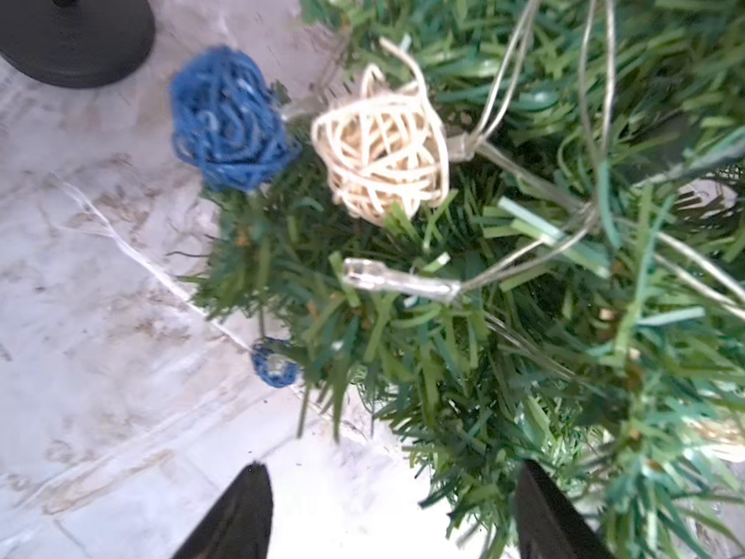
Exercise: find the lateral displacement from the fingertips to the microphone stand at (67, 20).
Left: 9.8 inches
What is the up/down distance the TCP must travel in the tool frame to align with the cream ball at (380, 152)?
Up: 2.5 inches
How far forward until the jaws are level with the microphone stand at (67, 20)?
Around 11.7 inches
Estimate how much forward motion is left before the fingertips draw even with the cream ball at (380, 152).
Around 1.1 inches
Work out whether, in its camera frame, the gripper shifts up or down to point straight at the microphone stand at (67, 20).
Up
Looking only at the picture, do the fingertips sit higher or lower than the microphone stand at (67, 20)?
Lower
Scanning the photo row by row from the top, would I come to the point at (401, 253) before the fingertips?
Yes
